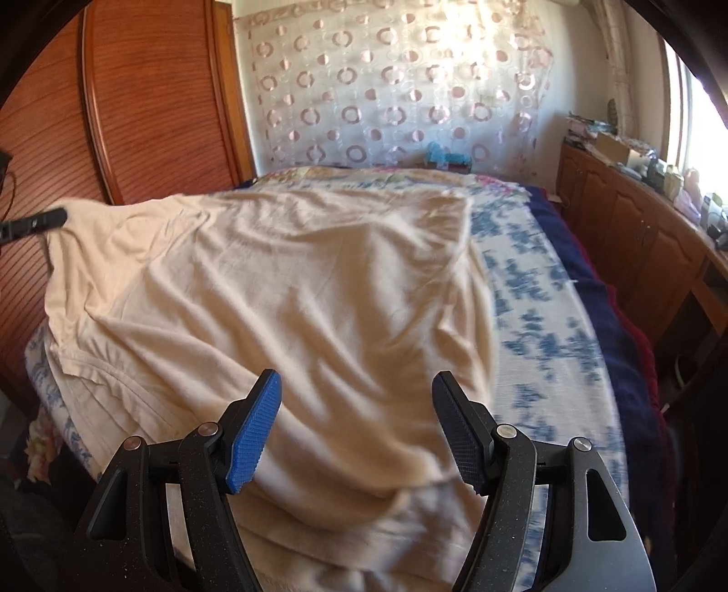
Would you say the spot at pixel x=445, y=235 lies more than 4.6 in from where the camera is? yes
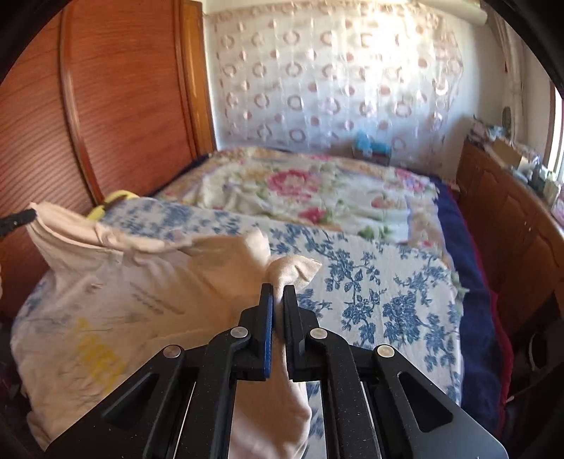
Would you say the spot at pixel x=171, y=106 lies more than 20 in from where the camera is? yes
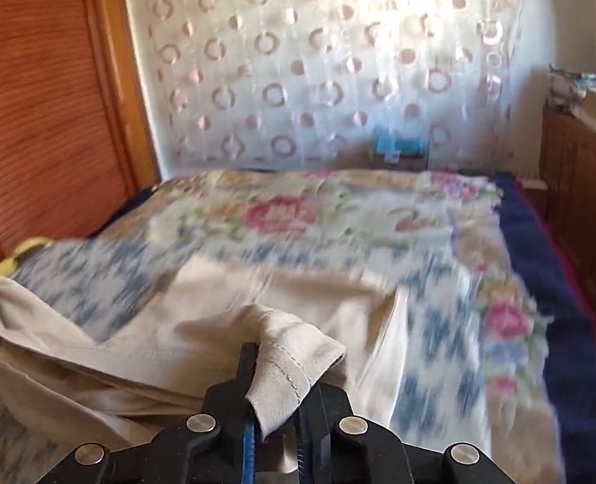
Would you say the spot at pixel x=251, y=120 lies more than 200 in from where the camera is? no
